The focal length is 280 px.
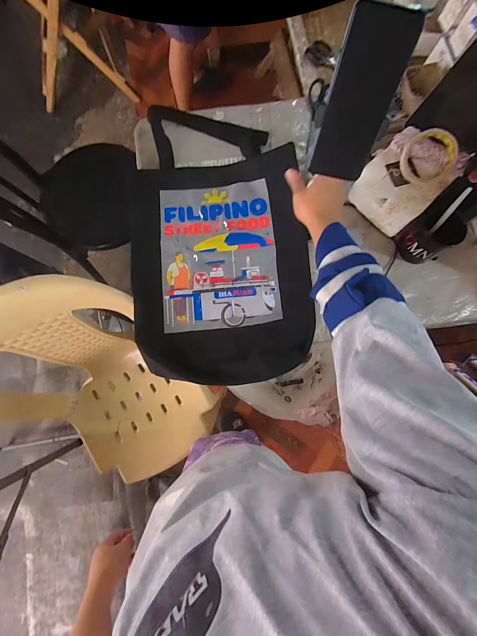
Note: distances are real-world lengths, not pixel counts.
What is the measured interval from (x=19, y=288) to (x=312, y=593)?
57.4cm

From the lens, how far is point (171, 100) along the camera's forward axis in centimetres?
170.0

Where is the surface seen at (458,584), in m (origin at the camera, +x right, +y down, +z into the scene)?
(0.098, 0.119, 0.125)

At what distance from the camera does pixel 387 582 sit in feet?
0.49

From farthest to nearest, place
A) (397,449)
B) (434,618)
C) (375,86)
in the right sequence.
1. (375,86)
2. (397,449)
3. (434,618)

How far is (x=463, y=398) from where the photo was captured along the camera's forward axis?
214 mm

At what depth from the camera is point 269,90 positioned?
169.1 cm

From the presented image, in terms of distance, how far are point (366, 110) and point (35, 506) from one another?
73.03 inches

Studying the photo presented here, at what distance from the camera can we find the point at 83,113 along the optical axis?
1655mm

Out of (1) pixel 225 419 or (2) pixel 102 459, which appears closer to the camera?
(2) pixel 102 459

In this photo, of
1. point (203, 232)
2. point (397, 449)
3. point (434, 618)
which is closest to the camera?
point (434, 618)

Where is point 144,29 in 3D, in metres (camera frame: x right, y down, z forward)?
(-0.618, -1.908, 1.834)

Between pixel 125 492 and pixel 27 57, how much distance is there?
2.42 meters

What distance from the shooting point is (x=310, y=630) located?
15.2cm

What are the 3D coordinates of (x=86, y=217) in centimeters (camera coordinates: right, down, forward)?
(-55.9, -37.0, 102.8)

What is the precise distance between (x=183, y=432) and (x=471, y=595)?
82.0 cm

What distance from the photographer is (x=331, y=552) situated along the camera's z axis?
18.1 centimetres

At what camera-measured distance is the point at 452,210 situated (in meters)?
0.54

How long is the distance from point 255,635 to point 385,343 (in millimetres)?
237

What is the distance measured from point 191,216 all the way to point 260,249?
0.18 metres

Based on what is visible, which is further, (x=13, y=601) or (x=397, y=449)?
(x=13, y=601)

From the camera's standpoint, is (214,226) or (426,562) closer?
(426,562)

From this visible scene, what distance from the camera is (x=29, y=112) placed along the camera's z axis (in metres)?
1.59
